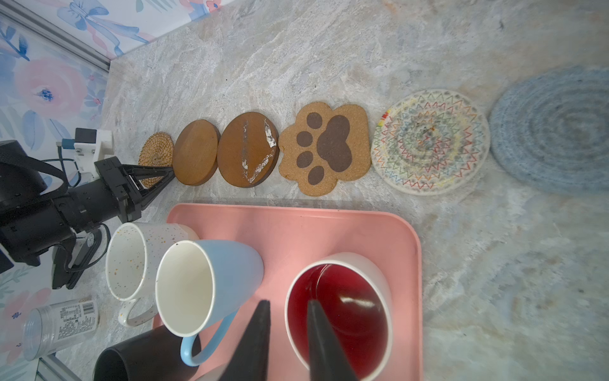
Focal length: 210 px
Q: How far back from the lens is the red-lined cup at (349, 297)?
A) 79 cm B) 23 cm C) 43 cm
A: B
Q: Tell me: pixel (352, 136) or pixel (337, 364), which is nearer the camera?
A) pixel (352, 136) B) pixel (337, 364)
A: B
Q: Based on this photo, what's the distance between pixel (352, 136) and the red-lined cup at (349, 297)?
A) 9 cm B) 34 cm C) 5 cm D) 18 cm
A: D
Q: Which sits further from the lens, pixel (375, 367) or pixel (418, 139)?
A) pixel (375, 367) B) pixel (418, 139)
A: B
Q: Report the depth value at pixel (130, 269).
A) 45 cm B) 31 cm
A: B
Q: camera to pixel (456, 213) distance pls
A) 21 cm B) 43 cm
A: A
Q: Give the depth of pixel (475, 330) relative to the camera.
A) 38 cm B) 19 cm
A: B
